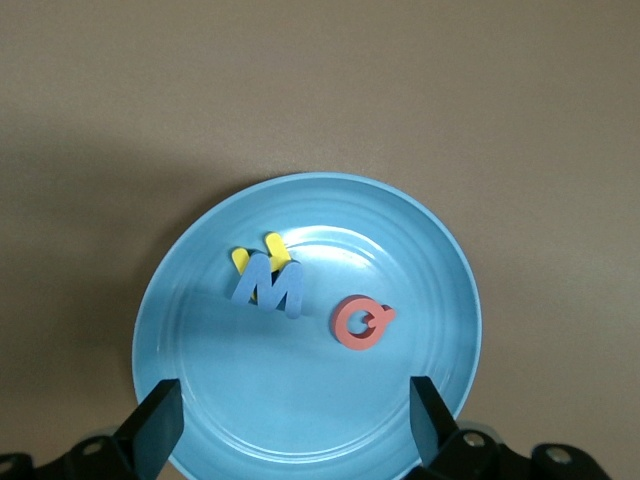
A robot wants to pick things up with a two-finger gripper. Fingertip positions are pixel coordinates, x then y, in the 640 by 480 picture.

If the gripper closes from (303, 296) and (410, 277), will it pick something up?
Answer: No

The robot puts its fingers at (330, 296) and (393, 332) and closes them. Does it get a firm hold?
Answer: Yes

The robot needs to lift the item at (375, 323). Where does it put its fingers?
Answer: [[333, 359], [387, 281]]

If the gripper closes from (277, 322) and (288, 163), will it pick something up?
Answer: Yes

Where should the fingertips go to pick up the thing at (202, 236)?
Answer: [[284, 331], [309, 238]]

